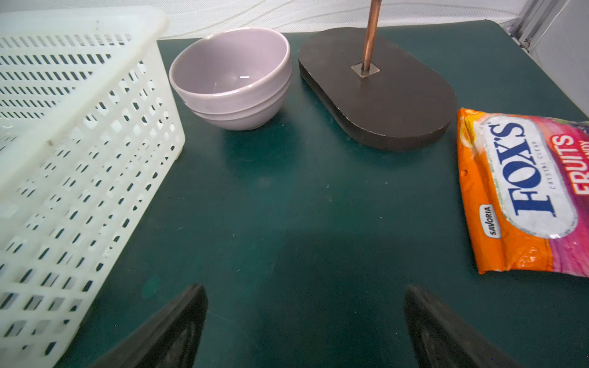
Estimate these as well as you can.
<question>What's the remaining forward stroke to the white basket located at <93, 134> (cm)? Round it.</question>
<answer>6</answer>
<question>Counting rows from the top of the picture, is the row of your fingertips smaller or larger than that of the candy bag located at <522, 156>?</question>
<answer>Larger.</answer>
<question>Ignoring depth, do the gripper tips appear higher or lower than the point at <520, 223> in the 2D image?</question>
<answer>Lower.</answer>
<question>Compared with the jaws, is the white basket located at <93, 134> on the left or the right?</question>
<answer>left</answer>
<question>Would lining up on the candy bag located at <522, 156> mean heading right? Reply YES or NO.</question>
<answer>YES.</answer>
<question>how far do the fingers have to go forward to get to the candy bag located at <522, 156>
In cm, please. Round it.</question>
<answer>9</answer>
